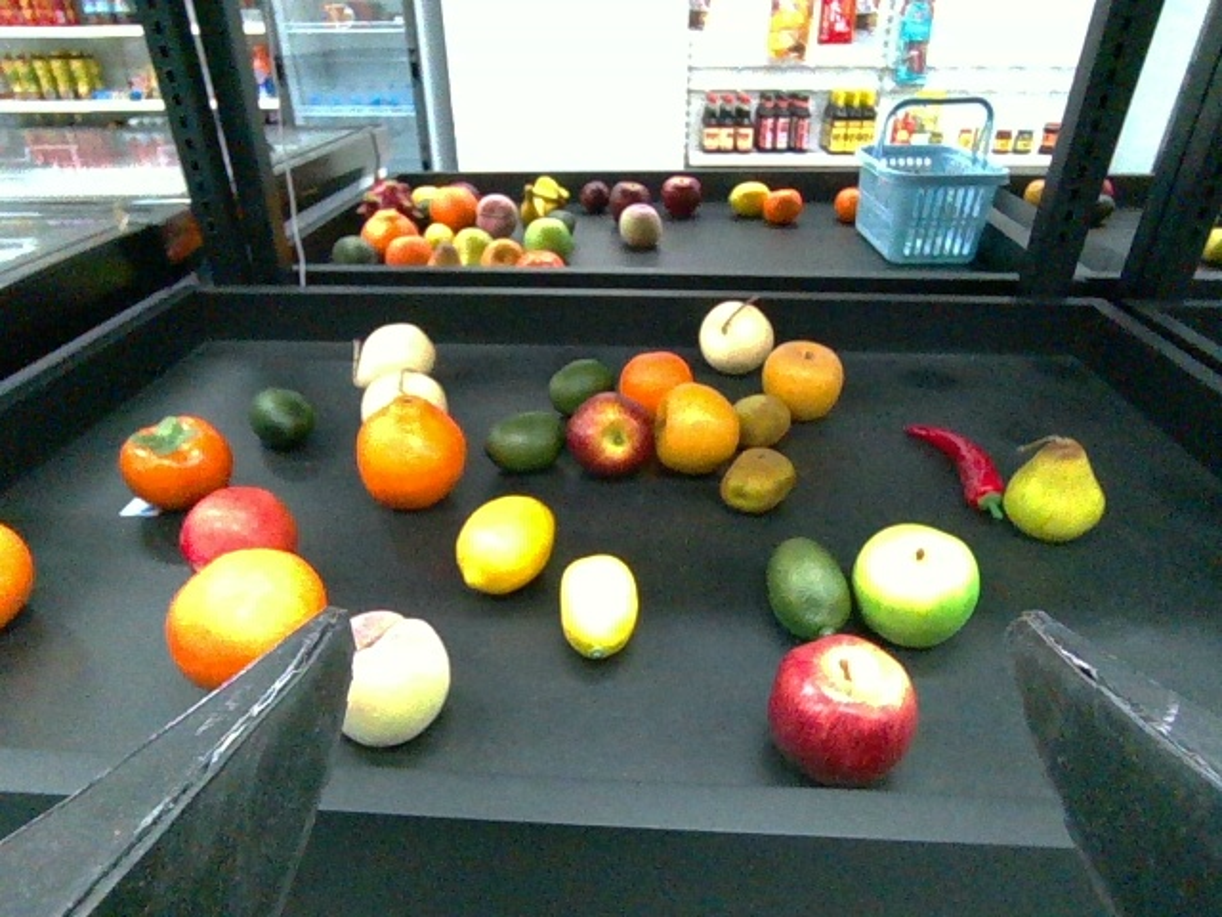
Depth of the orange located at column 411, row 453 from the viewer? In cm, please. The range from the camera to the orange located at column 411, row 453 is 67.0 centimetres.
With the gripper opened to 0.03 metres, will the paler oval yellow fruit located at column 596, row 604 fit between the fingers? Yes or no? no
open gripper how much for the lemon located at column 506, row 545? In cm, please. To grasp the lemon located at column 506, row 545, the gripper must open about 7.7 centimetres.
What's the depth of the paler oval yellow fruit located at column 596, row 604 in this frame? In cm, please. From where the picture was taken, the paler oval yellow fruit located at column 596, row 604 is about 53.1 centimetres away.
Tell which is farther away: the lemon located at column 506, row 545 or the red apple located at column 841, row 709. Of the pair the lemon located at column 506, row 545 and the red apple located at column 841, row 709, the one farther out is the lemon.
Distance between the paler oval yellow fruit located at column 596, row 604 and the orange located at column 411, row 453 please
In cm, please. From the paler oval yellow fruit located at column 596, row 604 to the orange located at column 411, row 453 it is 24.2 centimetres.
